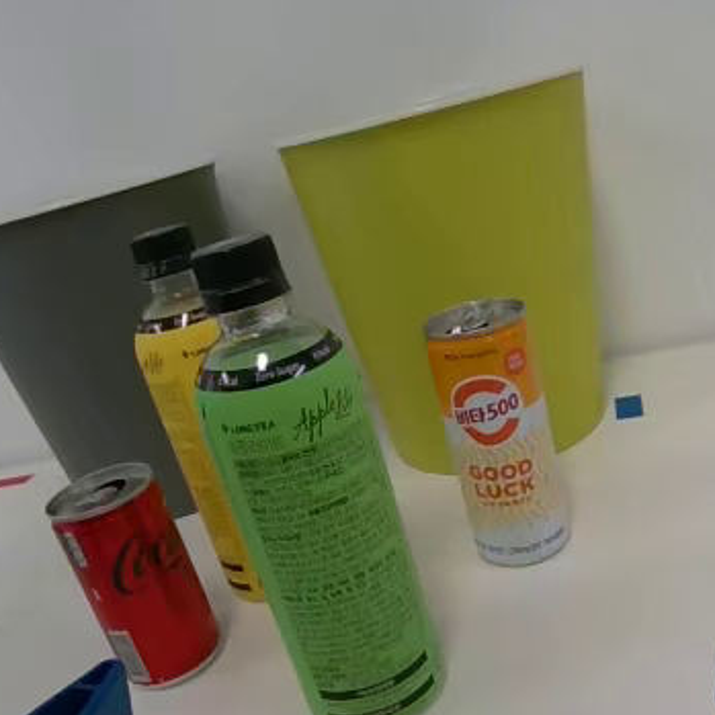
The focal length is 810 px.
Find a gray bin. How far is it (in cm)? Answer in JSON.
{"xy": [78, 296], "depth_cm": 50.4}
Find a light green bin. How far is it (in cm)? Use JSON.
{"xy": [457, 259], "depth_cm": 46.7}
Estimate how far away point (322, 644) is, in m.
0.319
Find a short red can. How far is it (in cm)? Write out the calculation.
Pixel: (138, 574)
Edge pixels: (90, 475), (189, 678)
Size in the image = √((189 − 90)² + (678 − 475)²) = 226 px
Real size ≈ 11.4 cm
Depth = focal length × real size ÷ size in the image = 810 × 11.4 ÷ 226 = 40.9 cm
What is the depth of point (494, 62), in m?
0.574
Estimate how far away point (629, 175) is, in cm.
60.4
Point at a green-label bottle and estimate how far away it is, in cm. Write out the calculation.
Pixel: (316, 513)
Edge pixels: (232, 507), (386, 463)
Size in the image = √((386 − 232)² + (507 − 463)²) = 160 px
Real size ≈ 6.1 cm
Depth = focal length × real size ÷ size in the image = 810 × 6.1 ÷ 160 = 30.9 cm
